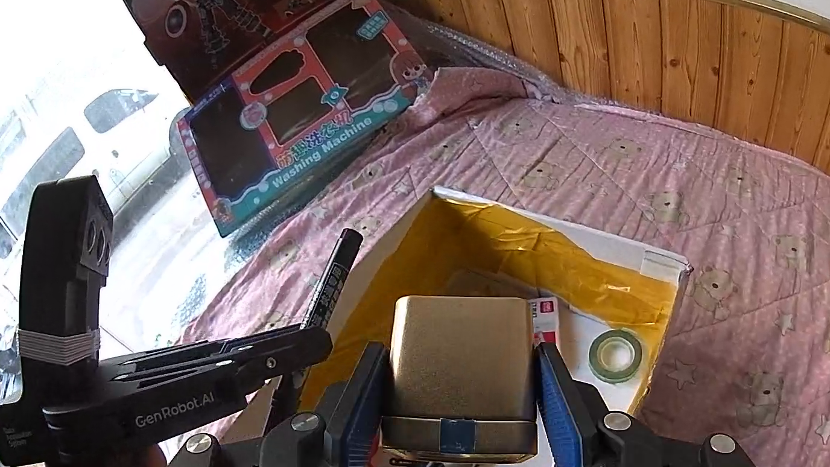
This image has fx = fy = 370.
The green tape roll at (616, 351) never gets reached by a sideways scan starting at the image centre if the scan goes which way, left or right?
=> left
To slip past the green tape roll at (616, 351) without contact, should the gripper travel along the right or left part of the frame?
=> left
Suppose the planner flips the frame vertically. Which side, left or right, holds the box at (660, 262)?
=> right
